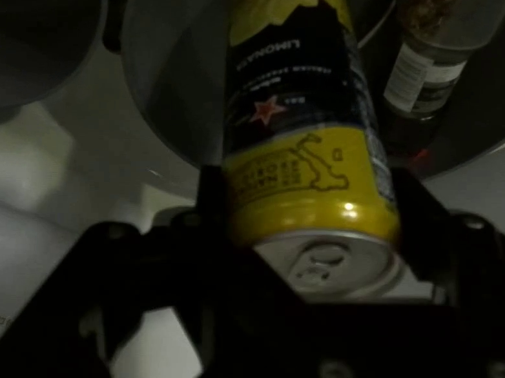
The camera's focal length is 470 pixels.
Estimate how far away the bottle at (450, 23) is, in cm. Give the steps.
Physical span ≈ 4.1 cm
Endpoints: (396, 3), (491, 38)
Span in the image = √((491 - 396)² + (38 - 3)²) = 101 px
Distance from the camera = focal length × physical span / span in the image = 470 × 4.1 / 101 = 19.1 cm
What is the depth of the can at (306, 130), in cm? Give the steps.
Physical span ≈ 5.1 cm
Endpoints: (223, 146), (375, 117)
Span in the image = √((375 - 223)² + (146 - 117)²) = 155 px
Distance from the camera = focal length × physical span / span in the image = 470 × 5.1 / 155 = 15.5 cm
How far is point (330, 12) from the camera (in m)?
0.18
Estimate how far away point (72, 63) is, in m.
0.22
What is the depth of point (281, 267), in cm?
14.0
